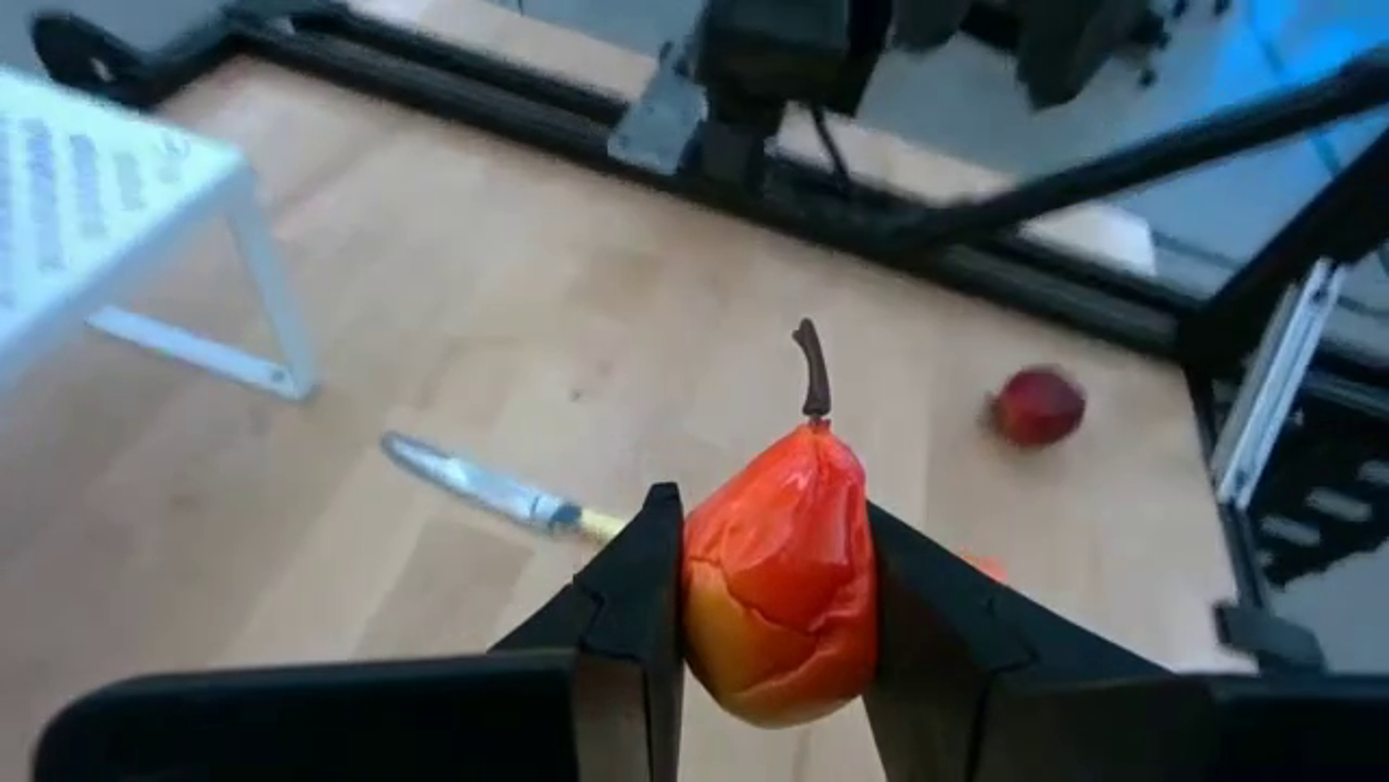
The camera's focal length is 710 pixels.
Measure the width of the brown oval fruit from the image. Answer in inches. Roughly is fine. Leave out the unit.

2

The brown oval fruit is how far from the camera, in inches? Roughly is fine. Leave out the unit.

16

